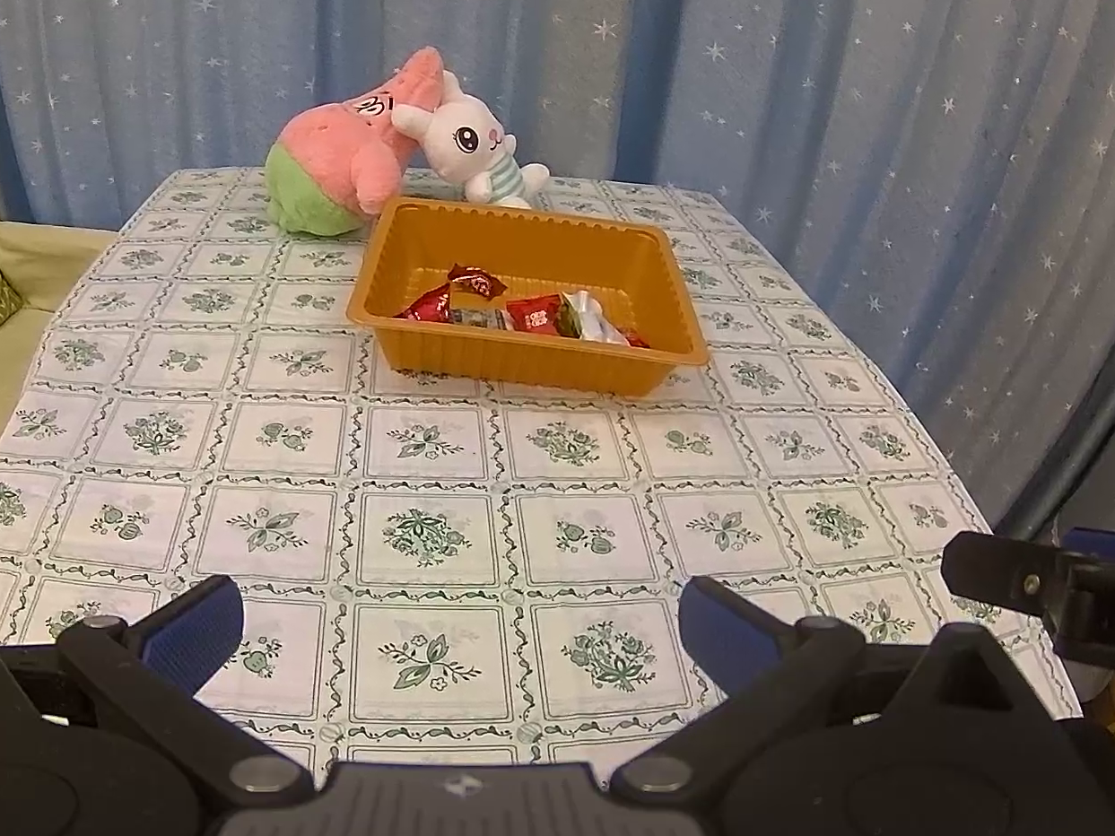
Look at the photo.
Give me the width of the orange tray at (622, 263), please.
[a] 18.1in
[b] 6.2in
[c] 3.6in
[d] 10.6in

d

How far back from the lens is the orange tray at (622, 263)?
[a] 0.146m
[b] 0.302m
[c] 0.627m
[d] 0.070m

c

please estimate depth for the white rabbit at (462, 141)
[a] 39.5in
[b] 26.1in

b

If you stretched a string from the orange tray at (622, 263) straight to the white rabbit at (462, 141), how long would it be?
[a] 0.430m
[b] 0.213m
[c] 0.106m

b

